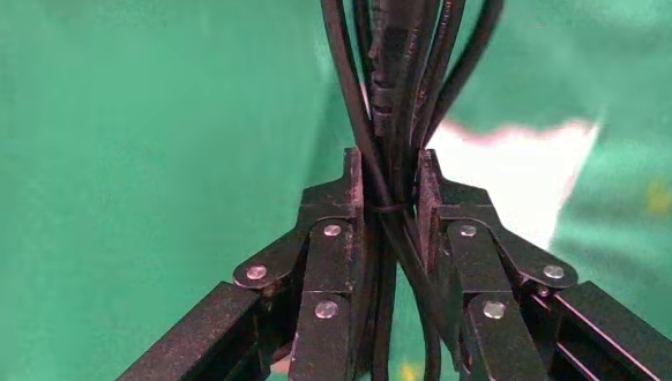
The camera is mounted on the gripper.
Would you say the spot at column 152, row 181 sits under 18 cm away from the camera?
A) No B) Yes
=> A)
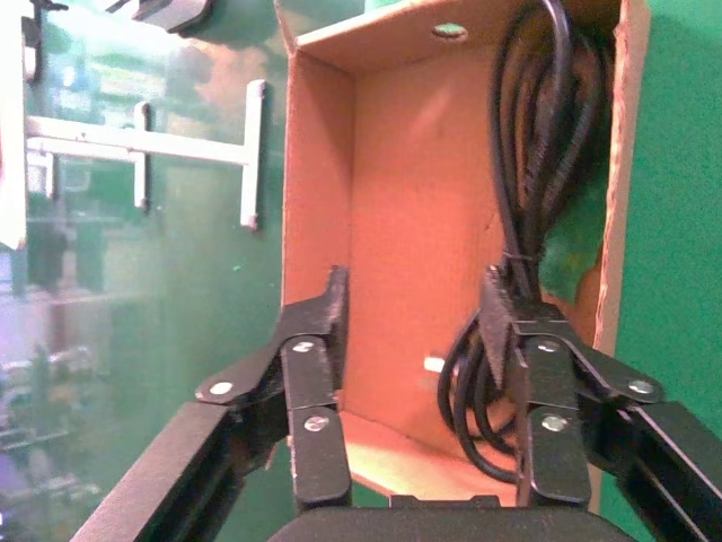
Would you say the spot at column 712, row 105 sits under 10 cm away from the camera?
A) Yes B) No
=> B)
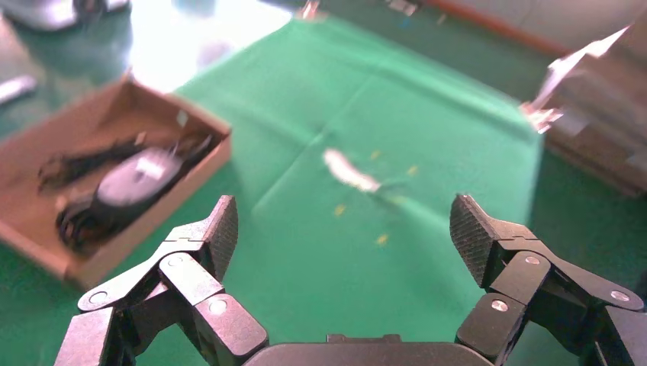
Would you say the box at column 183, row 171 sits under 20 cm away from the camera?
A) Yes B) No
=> B)
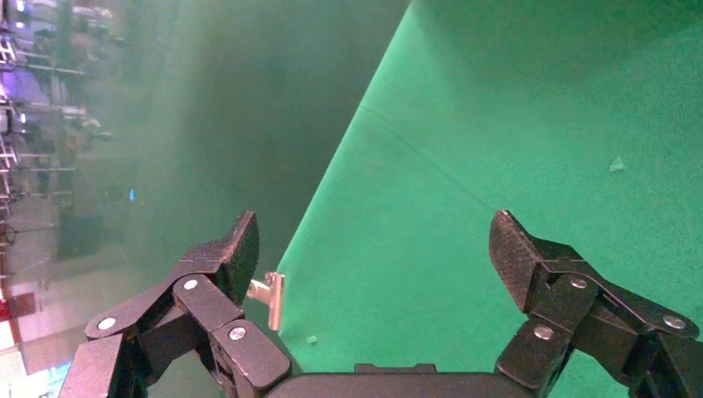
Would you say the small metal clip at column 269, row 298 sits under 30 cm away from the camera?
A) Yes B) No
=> B)
